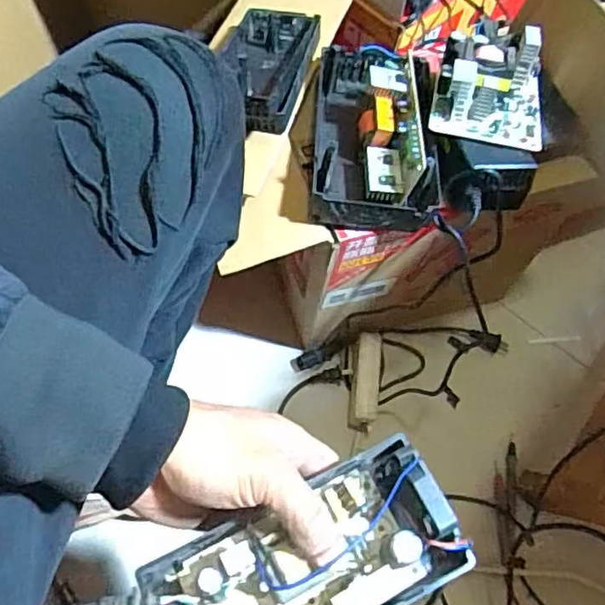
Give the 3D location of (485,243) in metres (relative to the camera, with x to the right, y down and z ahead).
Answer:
(0.203, -0.066, 0.698)

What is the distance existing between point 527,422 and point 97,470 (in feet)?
2.197

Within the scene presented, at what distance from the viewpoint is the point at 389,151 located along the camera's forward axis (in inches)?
24.45

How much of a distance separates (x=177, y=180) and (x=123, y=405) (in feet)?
0.430

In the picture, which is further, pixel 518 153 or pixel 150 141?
pixel 518 153

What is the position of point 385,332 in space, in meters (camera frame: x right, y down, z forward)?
(0.116, 0.042, 0.885)

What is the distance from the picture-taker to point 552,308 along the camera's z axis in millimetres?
927

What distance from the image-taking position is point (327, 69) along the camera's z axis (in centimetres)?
68.6

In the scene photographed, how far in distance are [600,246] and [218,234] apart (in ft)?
2.513

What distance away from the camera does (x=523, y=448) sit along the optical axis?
0.826m

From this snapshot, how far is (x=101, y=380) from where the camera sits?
0.312 metres

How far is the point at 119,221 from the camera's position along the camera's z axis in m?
0.348

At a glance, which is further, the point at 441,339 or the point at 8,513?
the point at 441,339

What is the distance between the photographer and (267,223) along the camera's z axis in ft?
2.071

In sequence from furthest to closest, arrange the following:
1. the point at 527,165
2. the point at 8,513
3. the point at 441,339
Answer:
the point at 441,339, the point at 527,165, the point at 8,513

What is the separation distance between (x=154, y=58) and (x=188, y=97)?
3.1cm

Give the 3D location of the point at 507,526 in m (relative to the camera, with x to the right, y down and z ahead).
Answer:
(0.241, 0.263, 0.755)

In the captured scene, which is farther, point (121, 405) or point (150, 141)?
point (150, 141)

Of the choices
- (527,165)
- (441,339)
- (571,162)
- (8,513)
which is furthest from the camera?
(441,339)

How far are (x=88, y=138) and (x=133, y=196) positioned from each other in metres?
0.040

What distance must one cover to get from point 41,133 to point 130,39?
0.079m

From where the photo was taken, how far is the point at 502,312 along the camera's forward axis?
0.916 meters

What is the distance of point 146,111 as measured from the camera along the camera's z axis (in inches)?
13.80
